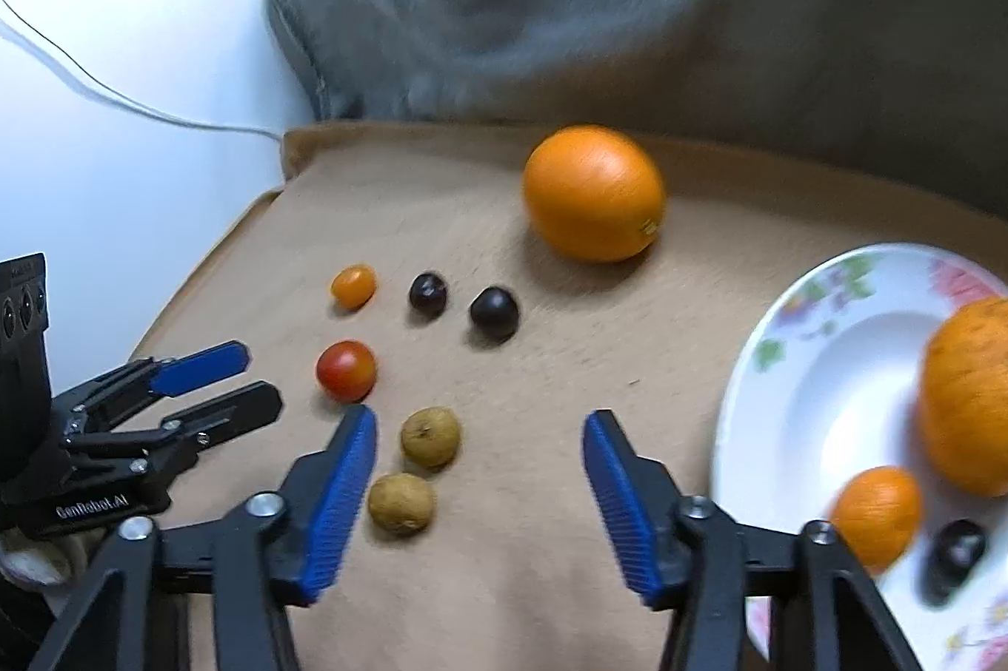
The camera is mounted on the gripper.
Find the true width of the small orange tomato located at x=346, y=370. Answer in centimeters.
3.2 cm or so.
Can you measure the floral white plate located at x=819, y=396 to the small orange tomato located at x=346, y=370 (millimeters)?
Roughly 218 mm in a straight line.
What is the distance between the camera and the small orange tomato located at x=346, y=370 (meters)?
I'd say 0.226 m.
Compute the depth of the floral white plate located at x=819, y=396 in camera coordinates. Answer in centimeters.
About 13.5 cm from the camera.
